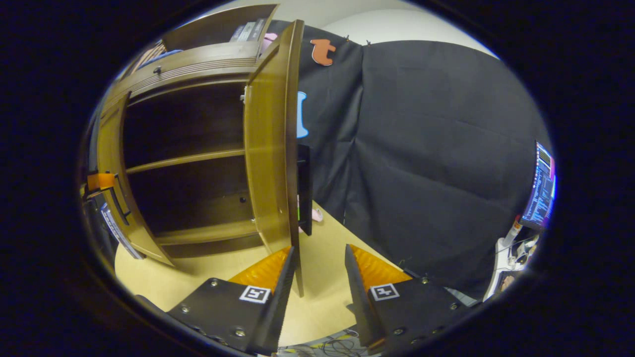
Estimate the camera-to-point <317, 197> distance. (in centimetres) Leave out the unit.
104.9
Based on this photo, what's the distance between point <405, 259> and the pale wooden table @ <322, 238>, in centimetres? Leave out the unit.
63.2
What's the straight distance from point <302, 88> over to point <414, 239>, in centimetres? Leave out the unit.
115.3
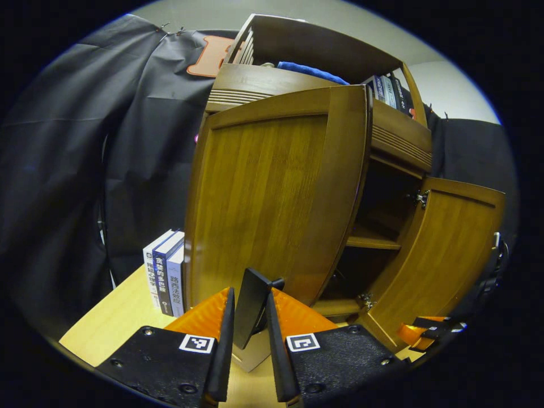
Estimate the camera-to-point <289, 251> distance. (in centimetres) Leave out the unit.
15.6
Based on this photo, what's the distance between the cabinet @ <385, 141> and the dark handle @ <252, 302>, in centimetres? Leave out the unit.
40.6
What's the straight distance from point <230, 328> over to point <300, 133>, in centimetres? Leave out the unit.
17.5
